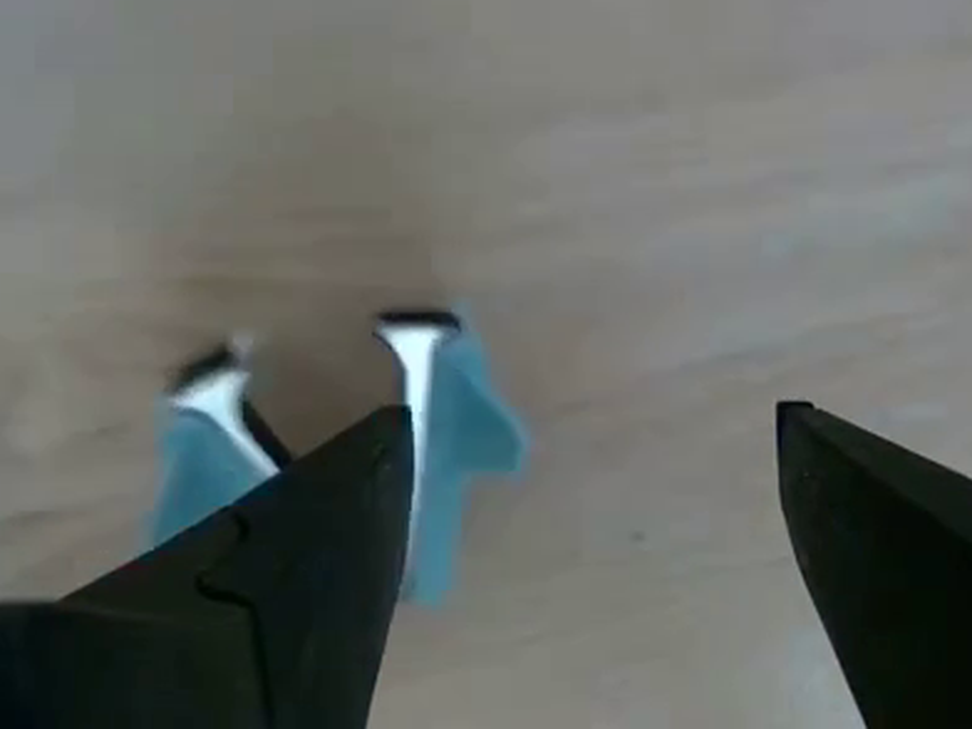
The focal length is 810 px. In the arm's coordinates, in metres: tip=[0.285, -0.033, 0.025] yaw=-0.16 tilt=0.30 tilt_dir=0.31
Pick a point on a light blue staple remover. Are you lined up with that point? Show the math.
Light blue staple remover: pixel (437, 432)
Where the gripper would land: (528, 363)
Error right in the image ~ -0.017 m
Error up in the image ~ -0.009 m
Image right, in the arm's axes = (cos(yaw), sin(yaw)) = (cos(-0.16), sin(-0.16)) = (0.987, -0.159)
Image up, in the arm's axes = (-sin(yaw), cos(yaw)) = (0.159, 0.987)
Move = error right * image right + error up * image up = -0.017 * (0.987, -0.159) + (-0.009) * (0.159, 0.987) = (-0.018, -0.006) m
Target = tip + move = (0.285, -0.033) + (-0.018, -0.006) = (0.267, -0.039) m
Distance to move = sqrt((-0.018)**2 + (-0.006)**2) = 0.019 m
Lined up (within 0.02 m)? 0.019 < 0.02, so yes
